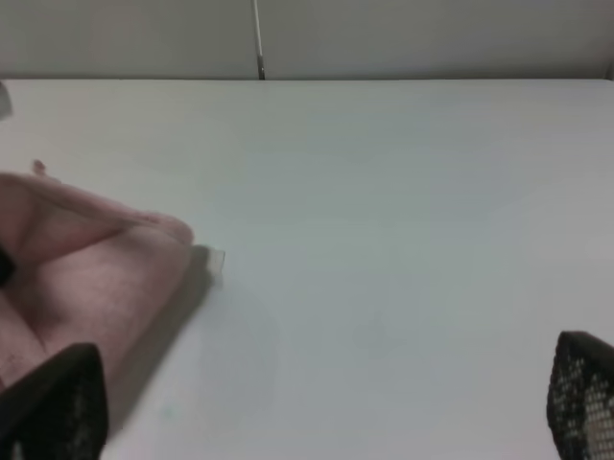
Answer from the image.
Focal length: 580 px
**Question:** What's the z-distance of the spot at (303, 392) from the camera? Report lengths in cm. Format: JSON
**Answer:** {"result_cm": 39.2}

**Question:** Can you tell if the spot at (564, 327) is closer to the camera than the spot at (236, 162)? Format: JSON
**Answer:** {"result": true}

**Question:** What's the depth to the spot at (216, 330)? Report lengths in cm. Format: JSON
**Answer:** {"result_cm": 42.8}

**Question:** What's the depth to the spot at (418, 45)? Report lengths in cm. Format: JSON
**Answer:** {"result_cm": 66.8}

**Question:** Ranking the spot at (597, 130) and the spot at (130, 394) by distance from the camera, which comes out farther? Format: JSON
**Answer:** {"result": "spot at (597, 130)"}

